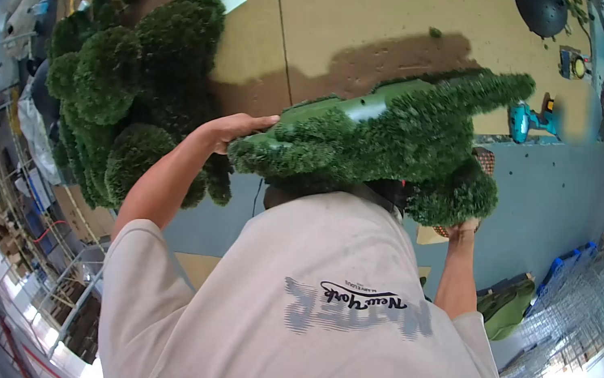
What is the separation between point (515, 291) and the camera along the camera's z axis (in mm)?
1561

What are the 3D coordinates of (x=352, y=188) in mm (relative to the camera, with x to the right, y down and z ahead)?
(105, -1, 505)

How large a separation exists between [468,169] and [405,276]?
0.804ft

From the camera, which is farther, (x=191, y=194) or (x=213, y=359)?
(x=191, y=194)

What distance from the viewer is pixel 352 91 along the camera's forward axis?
1.836ft

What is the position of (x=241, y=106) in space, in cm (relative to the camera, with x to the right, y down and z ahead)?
(-16.1, -21.1, 61.2)

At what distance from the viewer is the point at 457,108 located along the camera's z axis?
0.327 m

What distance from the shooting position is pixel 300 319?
208 mm

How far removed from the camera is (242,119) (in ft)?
1.434

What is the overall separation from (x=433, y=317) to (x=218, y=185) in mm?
628

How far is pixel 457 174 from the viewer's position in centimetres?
41.3

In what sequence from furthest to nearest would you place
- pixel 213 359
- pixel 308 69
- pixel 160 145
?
pixel 308 69 → pixel 160 145 → pixel 213 359

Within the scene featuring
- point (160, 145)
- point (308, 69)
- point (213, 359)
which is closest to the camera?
point (213, 359)

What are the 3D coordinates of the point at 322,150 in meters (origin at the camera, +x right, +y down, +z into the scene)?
(0.032, -0.059, 0.383)

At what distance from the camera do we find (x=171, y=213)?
360 mm

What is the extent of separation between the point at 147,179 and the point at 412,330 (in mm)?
404

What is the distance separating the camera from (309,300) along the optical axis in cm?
22.9

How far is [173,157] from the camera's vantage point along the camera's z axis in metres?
0.363

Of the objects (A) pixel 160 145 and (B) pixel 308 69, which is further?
(B) pixel 308 69

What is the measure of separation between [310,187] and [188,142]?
0.228m

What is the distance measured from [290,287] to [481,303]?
2.422 m

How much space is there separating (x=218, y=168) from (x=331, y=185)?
1.272 feet
